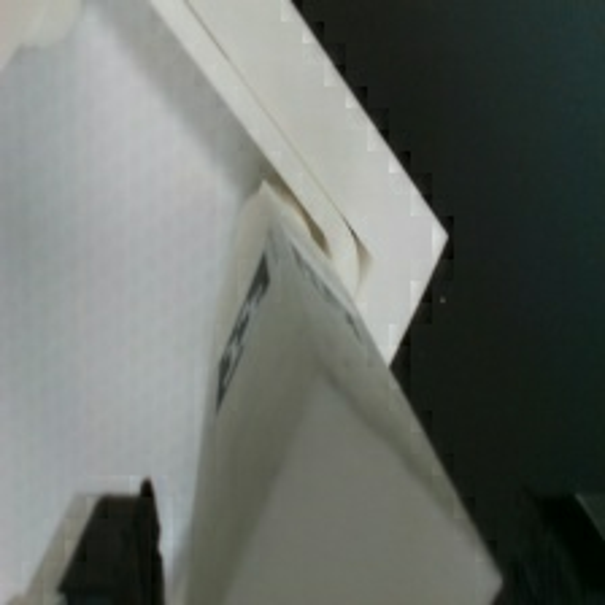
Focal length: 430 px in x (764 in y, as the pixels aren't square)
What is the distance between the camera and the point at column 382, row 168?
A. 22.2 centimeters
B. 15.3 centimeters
B
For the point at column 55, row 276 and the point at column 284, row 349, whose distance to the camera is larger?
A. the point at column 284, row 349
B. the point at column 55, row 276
B
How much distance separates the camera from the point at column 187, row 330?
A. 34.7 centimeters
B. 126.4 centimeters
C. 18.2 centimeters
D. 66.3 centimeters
C
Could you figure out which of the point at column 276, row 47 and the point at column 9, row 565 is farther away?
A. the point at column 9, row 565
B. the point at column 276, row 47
A
